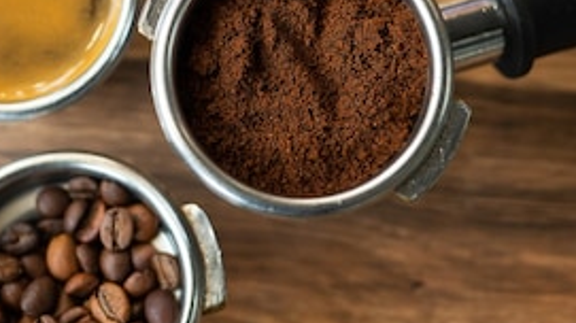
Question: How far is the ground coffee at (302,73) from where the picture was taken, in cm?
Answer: 45.5

